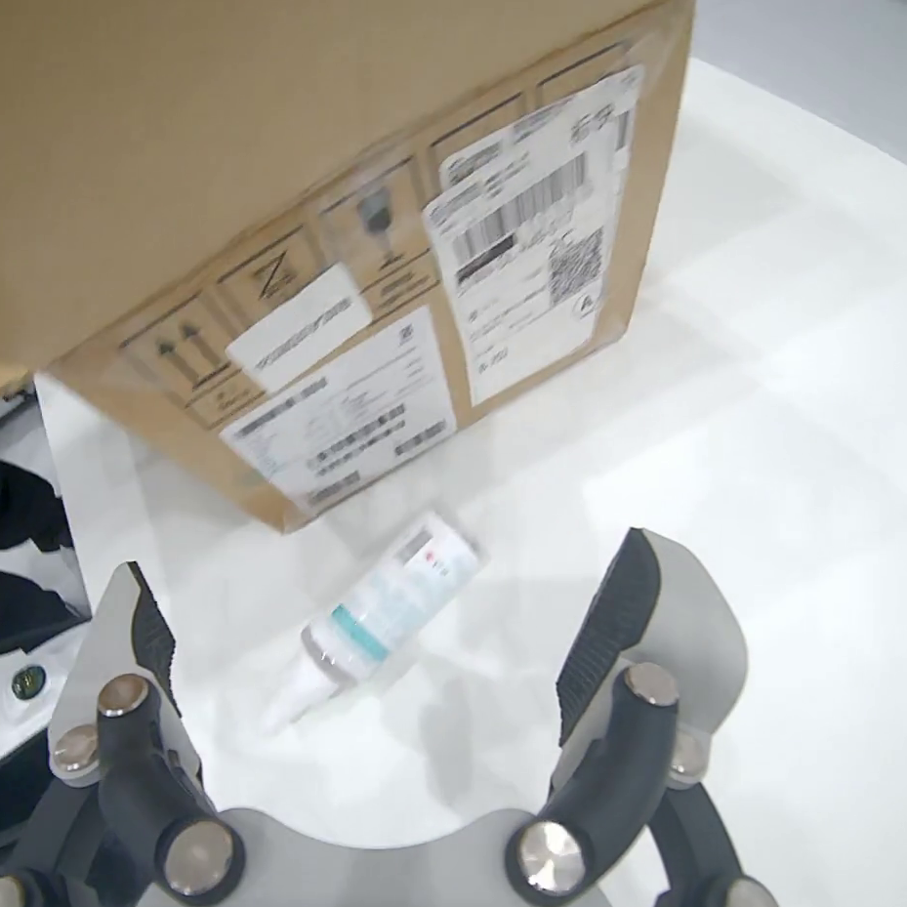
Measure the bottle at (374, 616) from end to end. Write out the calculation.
Real span ≈ 14.3 cm
Edges: (264, 723), (461, 533)
Span in the image = √((461 - 264)² + (723 - 533)²) = 274 px
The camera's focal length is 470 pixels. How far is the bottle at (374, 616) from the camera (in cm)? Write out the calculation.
Distance = focal length × real span / span in the image = 470 × 14.3 / 274 = 24.5 cm
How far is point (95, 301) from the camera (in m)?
0.122
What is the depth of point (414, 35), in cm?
10.0
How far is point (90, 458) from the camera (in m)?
0.357
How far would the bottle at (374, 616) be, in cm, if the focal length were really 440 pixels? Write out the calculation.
Distance = focal length × real span / span in the image = 440 × 14.3 / 274 = 23.0 cm
